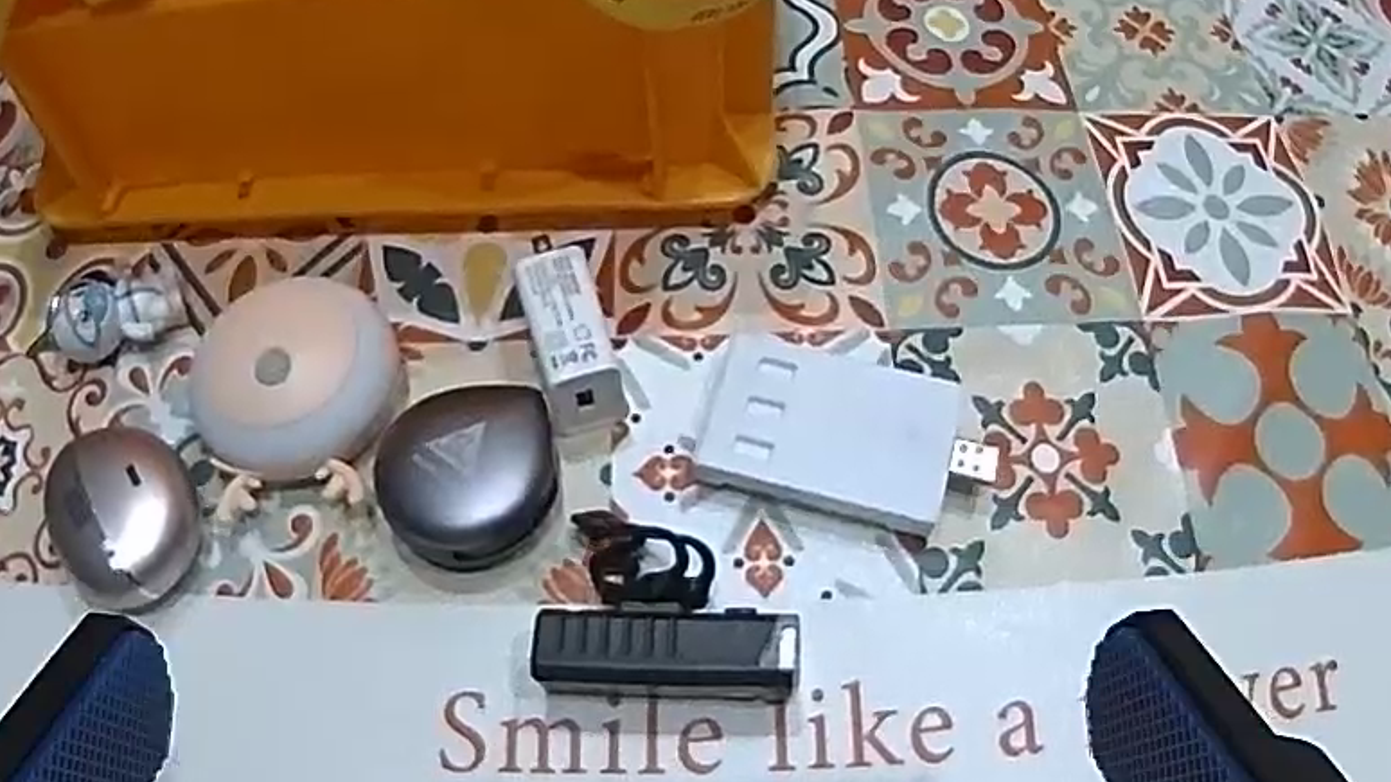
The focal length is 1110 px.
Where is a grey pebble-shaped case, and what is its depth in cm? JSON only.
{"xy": [464, 475], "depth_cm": 31.5}
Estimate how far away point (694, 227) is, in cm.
39.4
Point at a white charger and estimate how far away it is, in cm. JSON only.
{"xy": [572, 335], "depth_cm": 33.0}
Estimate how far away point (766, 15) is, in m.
0.355
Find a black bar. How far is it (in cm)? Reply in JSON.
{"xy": [667, 649], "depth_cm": 28.4}
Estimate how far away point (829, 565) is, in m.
0.321
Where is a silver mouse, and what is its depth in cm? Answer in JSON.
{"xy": [123, 515], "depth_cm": 31.2}
